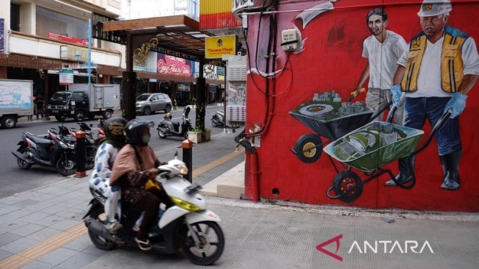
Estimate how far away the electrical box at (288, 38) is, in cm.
590.2
